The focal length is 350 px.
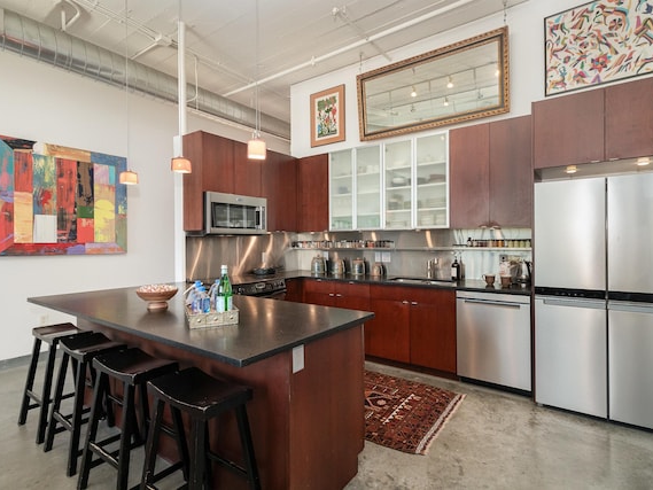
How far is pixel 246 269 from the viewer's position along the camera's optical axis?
4.92 meters

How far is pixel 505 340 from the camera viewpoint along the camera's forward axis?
3057mm

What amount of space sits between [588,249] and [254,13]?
3782 mm

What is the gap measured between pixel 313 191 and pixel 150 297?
2920 mm

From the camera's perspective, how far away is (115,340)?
8.71 ft

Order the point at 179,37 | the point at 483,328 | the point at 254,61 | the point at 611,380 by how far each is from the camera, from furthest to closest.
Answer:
the point at 254,61
the point at 179,37
the point at 483,328
the point at 611,380

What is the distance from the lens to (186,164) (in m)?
3.17

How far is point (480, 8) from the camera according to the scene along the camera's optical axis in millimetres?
3508

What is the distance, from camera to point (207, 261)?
4.46 m

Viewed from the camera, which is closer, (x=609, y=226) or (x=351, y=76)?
(x=609, y=226)

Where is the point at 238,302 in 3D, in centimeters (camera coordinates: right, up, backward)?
(-68, -44, -268)

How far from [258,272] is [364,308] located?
1.56 metres

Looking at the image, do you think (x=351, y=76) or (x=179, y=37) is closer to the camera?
(x=179, y=37)

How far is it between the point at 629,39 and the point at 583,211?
5.51ft

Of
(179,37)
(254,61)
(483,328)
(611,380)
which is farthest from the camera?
(254,61)

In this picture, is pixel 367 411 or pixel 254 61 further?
pixel 254 61

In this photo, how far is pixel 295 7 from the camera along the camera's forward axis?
11.4ft

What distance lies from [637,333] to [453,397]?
147cm

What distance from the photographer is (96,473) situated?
215 cm

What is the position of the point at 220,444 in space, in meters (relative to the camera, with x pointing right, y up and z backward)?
(-0.57, -1.08, -1.89)

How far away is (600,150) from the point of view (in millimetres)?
2662

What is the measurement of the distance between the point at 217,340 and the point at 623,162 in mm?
3303

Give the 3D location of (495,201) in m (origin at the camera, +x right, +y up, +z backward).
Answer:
(1.69, 0.44, -3.40)
